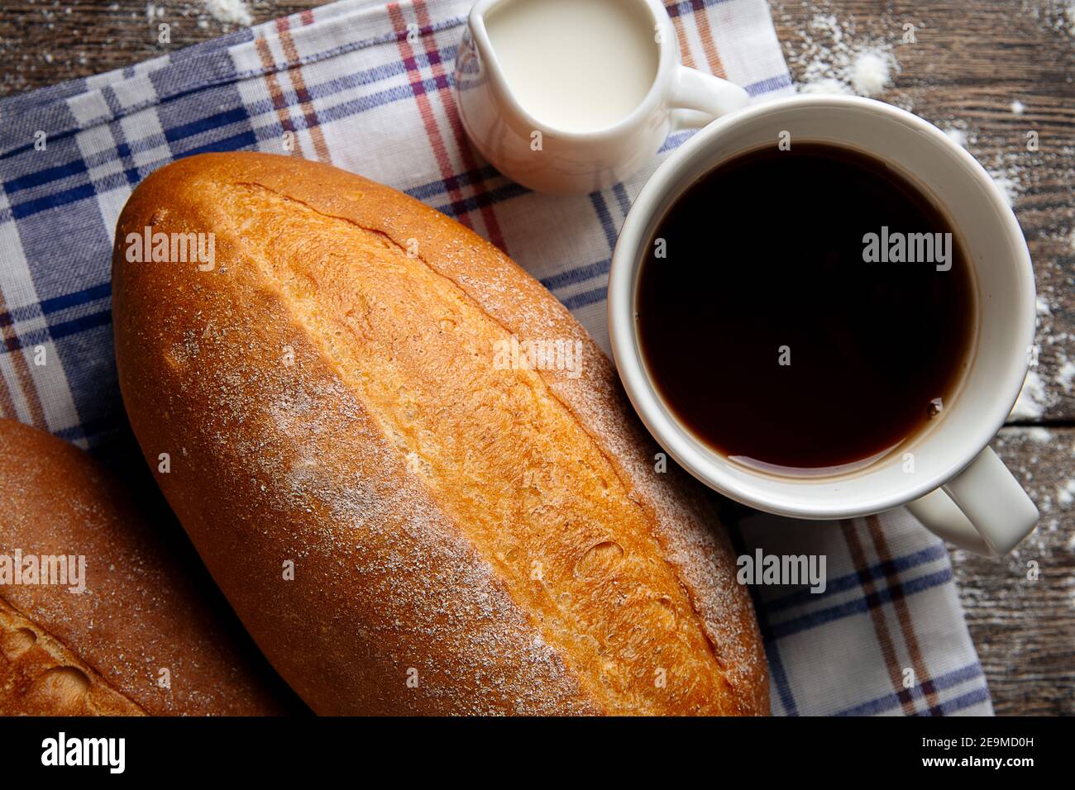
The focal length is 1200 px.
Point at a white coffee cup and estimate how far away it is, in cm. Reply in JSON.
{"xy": [989, 379], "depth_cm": 27.6}
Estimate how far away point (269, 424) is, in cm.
26.7
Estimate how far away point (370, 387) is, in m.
0.27
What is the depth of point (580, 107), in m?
0.29
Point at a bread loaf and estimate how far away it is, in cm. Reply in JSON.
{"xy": [414, 460], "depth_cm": 27.0}
